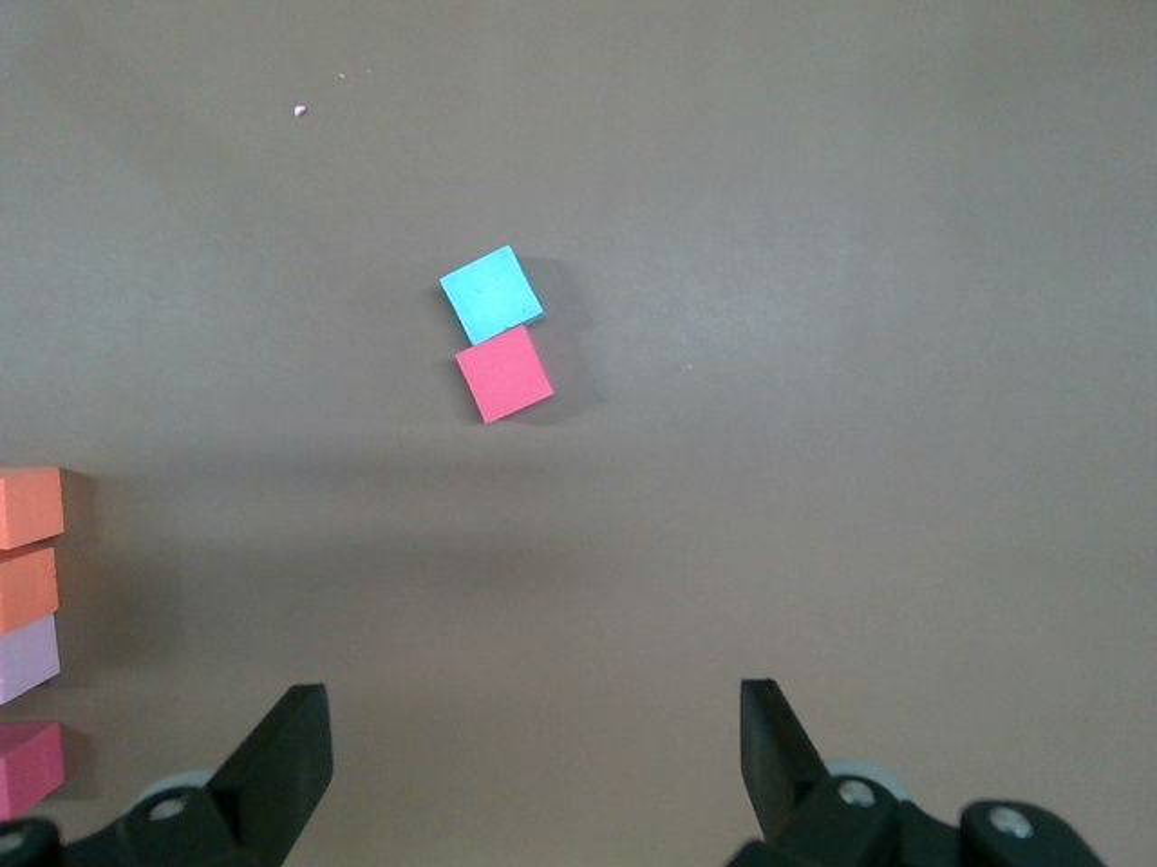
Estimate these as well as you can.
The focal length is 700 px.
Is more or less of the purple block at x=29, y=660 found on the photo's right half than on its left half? less
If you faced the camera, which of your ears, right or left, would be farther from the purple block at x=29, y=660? left
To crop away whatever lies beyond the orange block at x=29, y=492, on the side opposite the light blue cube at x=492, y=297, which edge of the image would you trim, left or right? left
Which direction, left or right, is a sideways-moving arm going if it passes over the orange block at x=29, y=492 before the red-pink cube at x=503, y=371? right
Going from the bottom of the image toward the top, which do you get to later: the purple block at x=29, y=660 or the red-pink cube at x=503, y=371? the red-pink cube
